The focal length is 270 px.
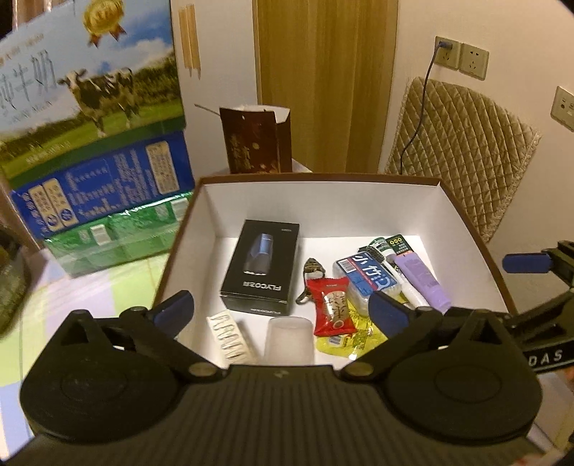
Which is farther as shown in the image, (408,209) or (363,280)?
(408,209)

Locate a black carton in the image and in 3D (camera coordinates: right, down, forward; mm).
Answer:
(264,267), at (-21, 47, 316)

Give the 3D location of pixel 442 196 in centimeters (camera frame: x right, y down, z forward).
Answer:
(22.5, -4.4, 32.4)

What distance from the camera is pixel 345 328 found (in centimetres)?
28.1

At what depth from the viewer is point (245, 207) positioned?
370 mm

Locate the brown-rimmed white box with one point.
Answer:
(359, 210)

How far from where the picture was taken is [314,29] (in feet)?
1.553

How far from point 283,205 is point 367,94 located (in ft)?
1.843

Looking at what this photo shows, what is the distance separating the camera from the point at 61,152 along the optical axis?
0.759 feet

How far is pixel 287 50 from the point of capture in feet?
1.564

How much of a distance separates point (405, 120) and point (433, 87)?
14.4 cm

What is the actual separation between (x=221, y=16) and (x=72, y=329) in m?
0.706

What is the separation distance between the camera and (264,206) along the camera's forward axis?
0.369 metres

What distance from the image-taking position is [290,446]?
0.037 meters

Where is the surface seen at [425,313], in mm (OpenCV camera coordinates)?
(54, 32, 86)

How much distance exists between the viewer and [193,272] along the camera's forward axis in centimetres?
29.7

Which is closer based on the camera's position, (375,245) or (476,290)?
(476,290)

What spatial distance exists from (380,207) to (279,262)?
0.167m

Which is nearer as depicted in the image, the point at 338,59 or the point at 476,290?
the point at 476,290

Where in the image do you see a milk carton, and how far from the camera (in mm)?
(90, 72), 191 mm

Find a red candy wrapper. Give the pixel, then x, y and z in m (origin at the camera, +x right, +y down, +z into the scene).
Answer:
[332, 307], at (0.055, 0.087, 0.279)
